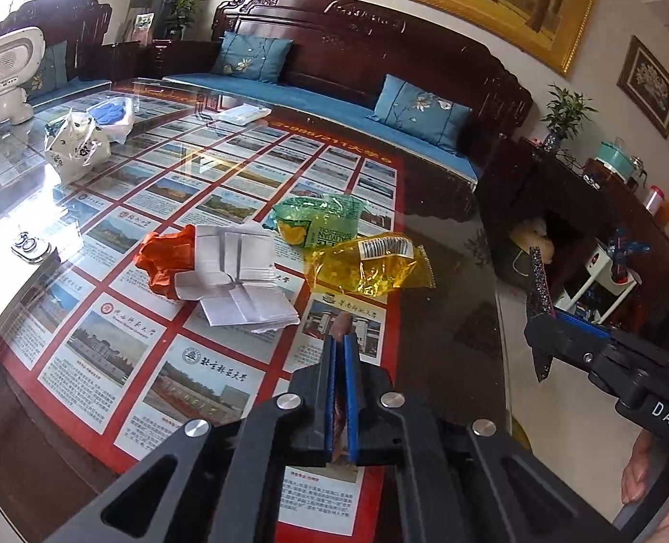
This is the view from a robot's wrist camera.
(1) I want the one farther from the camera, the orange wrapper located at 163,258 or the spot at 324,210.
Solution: spot at 324,210
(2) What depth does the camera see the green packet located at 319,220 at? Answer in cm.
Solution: 29.5
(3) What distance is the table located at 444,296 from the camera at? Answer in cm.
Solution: 32.3
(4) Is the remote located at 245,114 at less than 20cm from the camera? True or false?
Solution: False
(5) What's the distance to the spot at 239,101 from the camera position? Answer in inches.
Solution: 28.6
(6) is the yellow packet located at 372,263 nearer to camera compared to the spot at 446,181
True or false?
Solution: True
